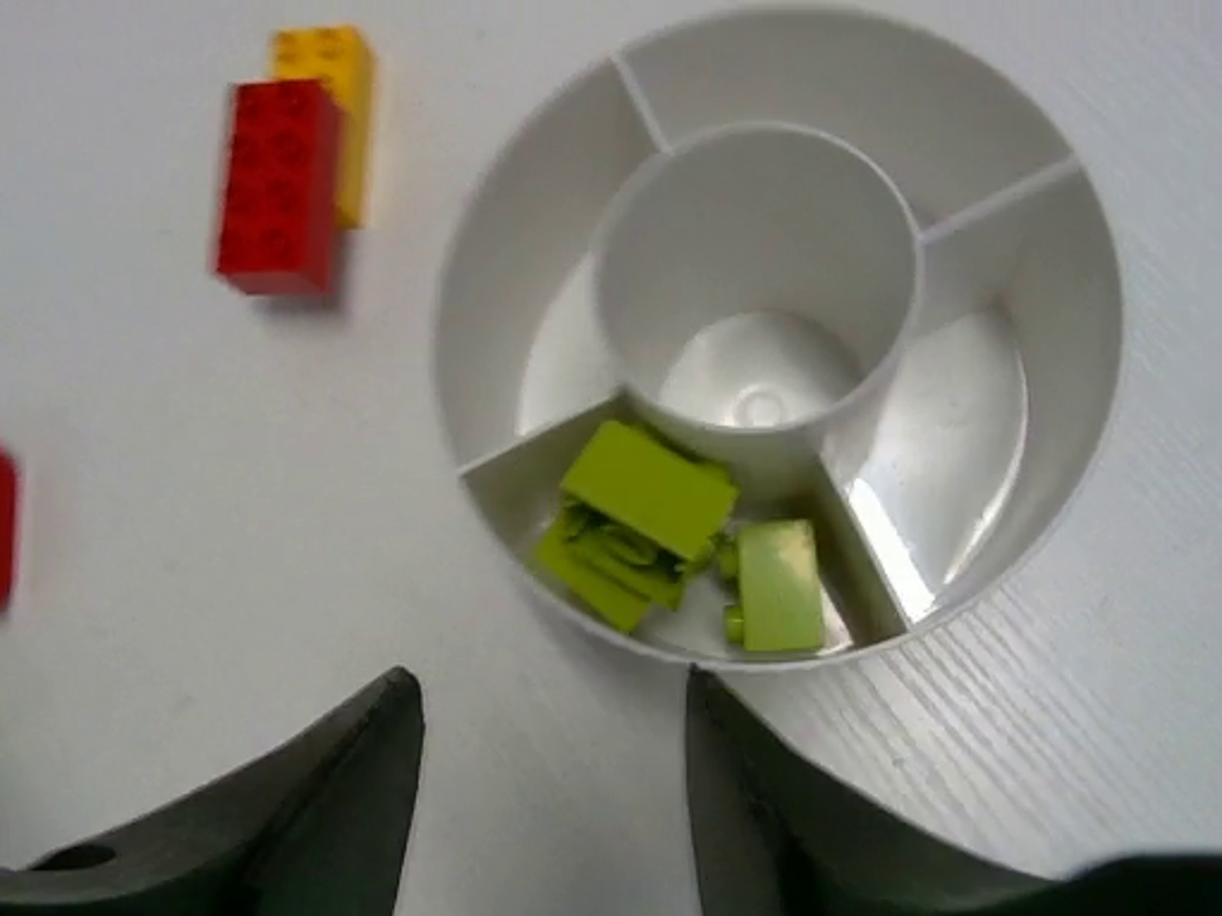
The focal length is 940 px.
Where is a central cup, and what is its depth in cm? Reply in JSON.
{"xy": [759, 249], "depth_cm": 21.8}
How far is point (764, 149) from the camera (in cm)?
18.2
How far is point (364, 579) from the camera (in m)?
0.313
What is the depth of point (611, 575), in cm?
21.6
